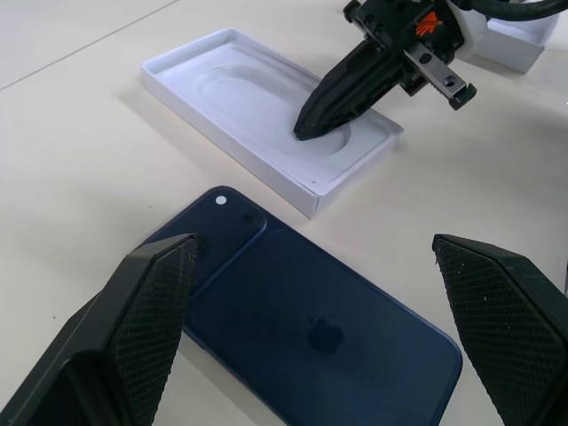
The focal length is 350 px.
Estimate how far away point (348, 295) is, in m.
0.174
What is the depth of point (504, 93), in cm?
29.2
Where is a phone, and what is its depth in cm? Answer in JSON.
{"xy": [332, 352], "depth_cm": 15.8}
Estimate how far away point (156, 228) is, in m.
0.194
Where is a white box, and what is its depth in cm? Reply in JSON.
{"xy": [235, 89], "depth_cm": 26.5}
